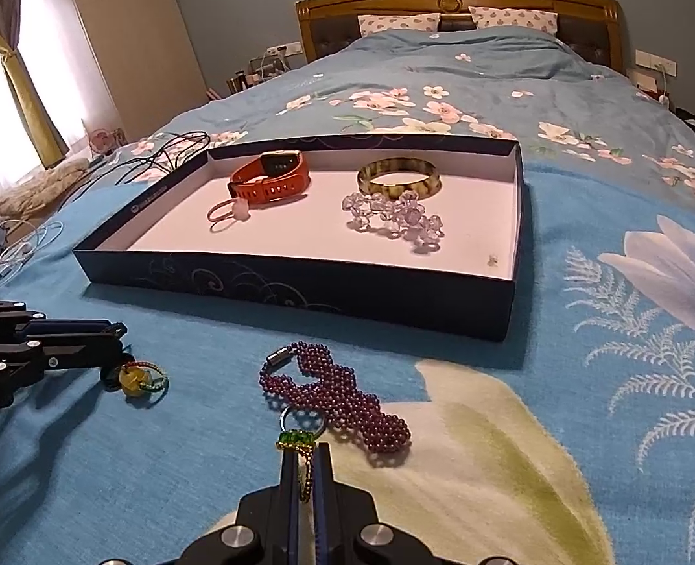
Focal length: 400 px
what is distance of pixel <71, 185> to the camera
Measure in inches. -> 73.2 in
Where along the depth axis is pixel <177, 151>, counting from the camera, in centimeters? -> 96.7 cm
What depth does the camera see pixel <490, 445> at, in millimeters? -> 124 mm
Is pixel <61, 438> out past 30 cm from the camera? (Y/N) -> N
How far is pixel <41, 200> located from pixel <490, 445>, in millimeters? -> 2363 mm
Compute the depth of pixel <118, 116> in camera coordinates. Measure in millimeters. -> 2081 mm
